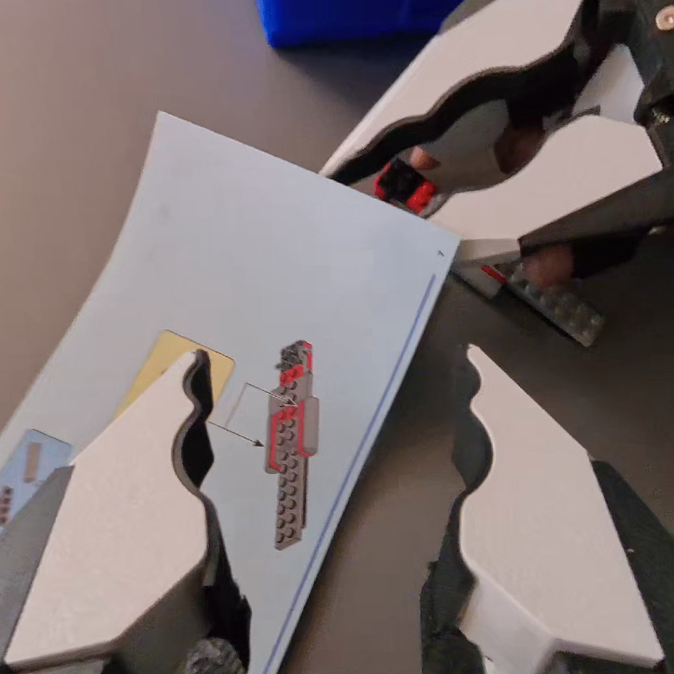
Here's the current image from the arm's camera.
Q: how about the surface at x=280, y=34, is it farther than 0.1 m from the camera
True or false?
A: True
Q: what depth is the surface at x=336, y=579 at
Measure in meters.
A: That's 0.170 m.
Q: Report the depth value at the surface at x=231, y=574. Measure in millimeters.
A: Estimated at 162 mm.
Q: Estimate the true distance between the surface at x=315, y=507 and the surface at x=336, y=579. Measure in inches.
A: approx 1.1 in
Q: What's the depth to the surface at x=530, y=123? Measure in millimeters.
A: Approximately 191 mm.
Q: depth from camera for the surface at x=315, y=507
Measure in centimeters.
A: Maybe 17.7 cm.
